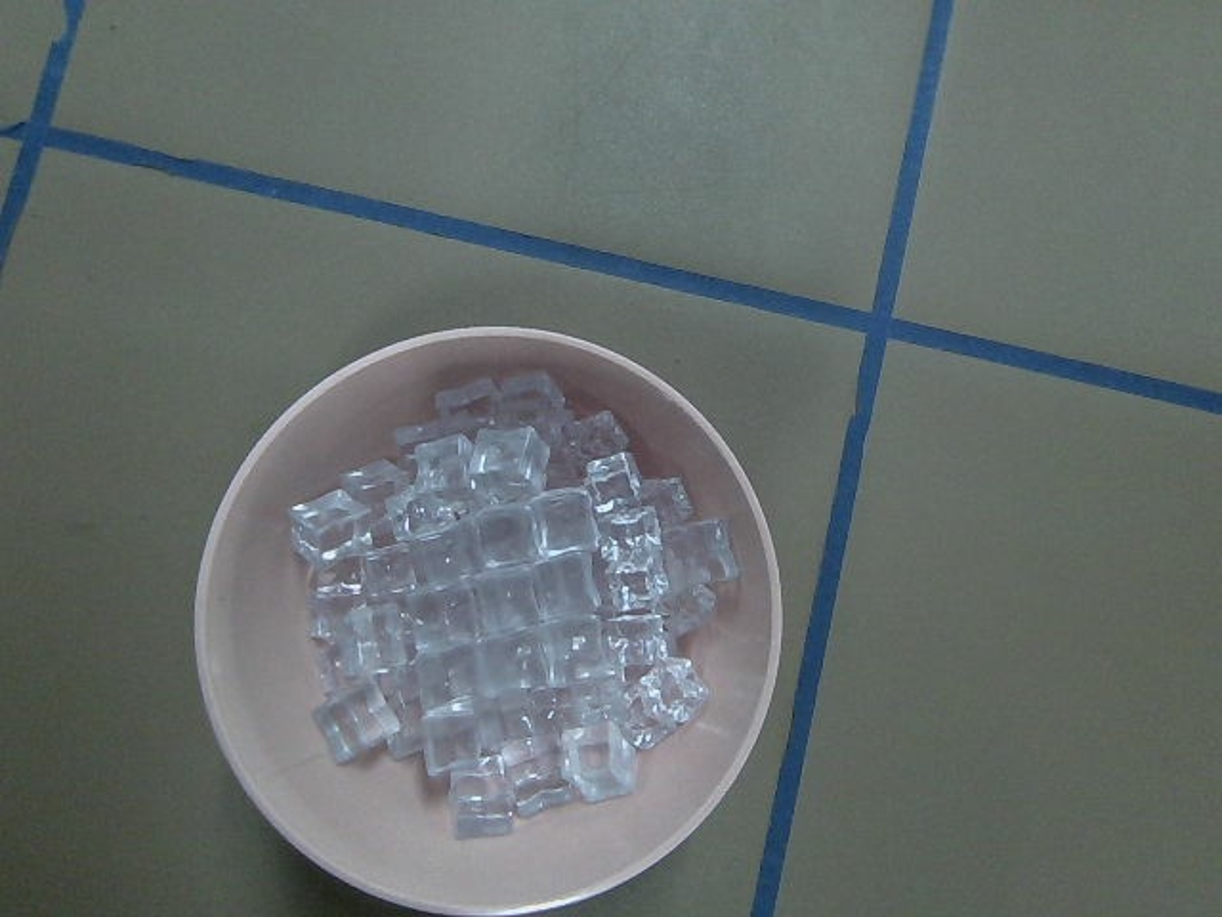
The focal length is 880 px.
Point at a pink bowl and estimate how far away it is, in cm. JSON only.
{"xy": [371, 820], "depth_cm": 33.1}
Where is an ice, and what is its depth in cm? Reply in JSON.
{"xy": [354, 717], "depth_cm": 34.9}
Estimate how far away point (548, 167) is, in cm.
41.7
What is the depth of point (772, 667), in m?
0.307
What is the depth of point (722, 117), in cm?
42.2
